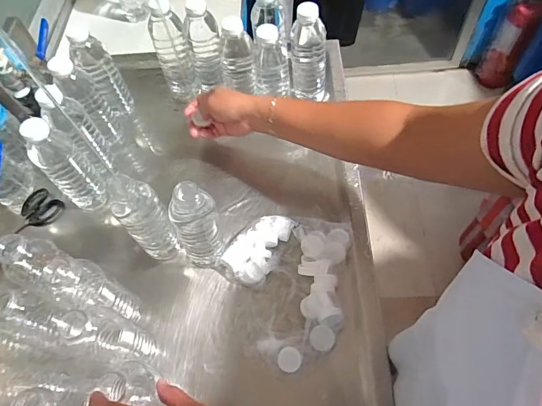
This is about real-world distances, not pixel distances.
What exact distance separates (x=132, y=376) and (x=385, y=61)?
6.694 feet

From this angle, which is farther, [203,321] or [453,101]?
[453,101]

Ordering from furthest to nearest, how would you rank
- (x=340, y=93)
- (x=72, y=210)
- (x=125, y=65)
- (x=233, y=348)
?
(x=125, y=65) → (x=340, y=93) → (x=72, y=210) → (x=233, y=348)

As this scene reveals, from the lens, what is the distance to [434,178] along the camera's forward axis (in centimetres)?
42.8

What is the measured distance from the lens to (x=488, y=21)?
1.678 metres

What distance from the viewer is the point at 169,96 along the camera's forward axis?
2.437 ft

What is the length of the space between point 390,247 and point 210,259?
1.084m

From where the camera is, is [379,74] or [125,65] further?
[379,74]

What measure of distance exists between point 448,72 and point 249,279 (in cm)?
175.9

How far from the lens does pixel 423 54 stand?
6.862 ft

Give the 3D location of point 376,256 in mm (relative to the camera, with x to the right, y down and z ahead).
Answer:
(407, 207, 1482)

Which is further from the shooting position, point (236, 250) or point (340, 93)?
point (340, 93)

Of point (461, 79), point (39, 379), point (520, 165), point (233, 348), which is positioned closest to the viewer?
point (520, 165)

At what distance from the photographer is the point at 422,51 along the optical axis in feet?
6.829

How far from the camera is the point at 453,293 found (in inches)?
12.80

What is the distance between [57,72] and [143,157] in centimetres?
19.8

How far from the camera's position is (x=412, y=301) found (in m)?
1.420

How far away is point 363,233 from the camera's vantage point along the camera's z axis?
57.9cm

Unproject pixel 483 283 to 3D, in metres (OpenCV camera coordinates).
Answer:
(0.160, 0.061, 0.288)

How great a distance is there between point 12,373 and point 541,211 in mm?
527

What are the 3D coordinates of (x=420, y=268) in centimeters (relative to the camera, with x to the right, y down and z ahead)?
(57.5, 25.2, 148.0)

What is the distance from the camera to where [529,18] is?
4.913ft

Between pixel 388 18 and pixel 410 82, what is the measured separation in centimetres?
54.1
